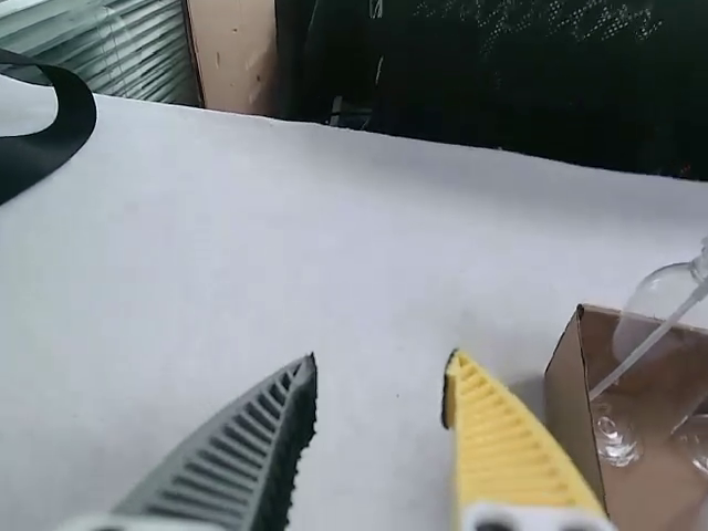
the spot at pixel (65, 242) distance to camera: 32.4 centimeters
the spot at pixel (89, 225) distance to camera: 33.9 centimeters
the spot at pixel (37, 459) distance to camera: 21.6 centimeters
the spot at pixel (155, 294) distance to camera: 29.5 centimeters
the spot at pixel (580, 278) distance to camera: 33.1 centimeters
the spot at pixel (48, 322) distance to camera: 27.3 centimeters
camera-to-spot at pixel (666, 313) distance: 18.3 centimeters
